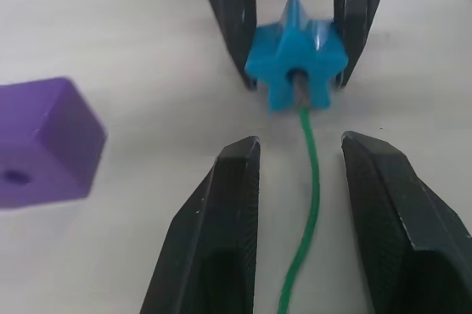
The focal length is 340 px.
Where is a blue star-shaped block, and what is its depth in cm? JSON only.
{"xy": [299, 43], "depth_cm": 10.0}
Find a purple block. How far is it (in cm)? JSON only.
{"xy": [52, 134], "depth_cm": 9.5}
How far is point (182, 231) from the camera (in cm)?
6.5
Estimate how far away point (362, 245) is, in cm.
8.2
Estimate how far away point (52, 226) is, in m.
0.104
